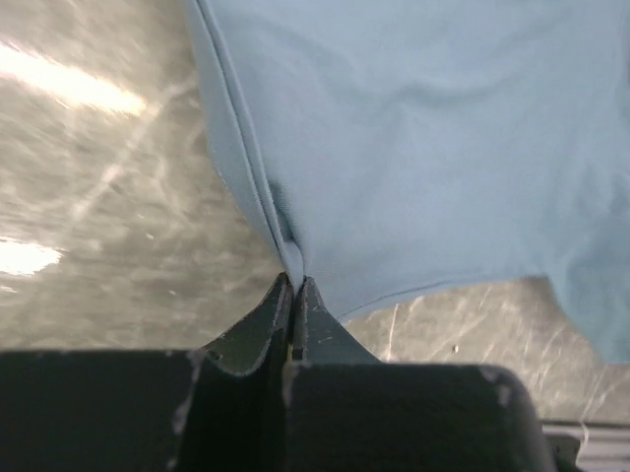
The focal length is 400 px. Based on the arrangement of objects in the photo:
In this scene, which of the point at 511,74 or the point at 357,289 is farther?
the point at 511,74

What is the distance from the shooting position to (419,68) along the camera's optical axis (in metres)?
0.34

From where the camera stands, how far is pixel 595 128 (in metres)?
0.46

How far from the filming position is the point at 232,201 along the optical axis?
30.1 cm

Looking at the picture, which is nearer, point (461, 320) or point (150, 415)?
point (150, 415)

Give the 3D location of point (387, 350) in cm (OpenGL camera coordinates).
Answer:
(7.0, -11.1, -38.4)

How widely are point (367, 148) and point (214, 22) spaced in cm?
14.6

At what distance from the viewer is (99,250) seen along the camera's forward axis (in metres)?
0.27

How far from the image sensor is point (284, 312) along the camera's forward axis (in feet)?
0.36

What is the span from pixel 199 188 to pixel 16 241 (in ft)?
0.39

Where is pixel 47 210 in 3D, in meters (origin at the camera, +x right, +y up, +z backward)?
(-0.171, 0.016, -0.252)

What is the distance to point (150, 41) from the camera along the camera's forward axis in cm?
26.3

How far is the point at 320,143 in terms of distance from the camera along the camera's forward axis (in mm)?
309

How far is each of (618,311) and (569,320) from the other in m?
0.06

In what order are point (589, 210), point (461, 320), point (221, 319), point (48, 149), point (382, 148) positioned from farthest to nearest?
point (589, 210), point (461, 320), point (382, 148), point (221, 319), point (48, 149)

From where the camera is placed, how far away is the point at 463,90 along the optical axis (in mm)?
367

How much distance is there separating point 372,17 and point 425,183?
5.70 inches

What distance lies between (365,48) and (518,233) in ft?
0.83

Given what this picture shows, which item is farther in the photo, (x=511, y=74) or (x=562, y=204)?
(x=562, y=204)

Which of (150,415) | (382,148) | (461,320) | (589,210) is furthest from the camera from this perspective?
(589,210)

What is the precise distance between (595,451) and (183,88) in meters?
0.72

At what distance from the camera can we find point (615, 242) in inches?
18.00

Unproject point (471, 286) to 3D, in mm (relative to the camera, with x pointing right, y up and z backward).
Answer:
(166, -54, -420)
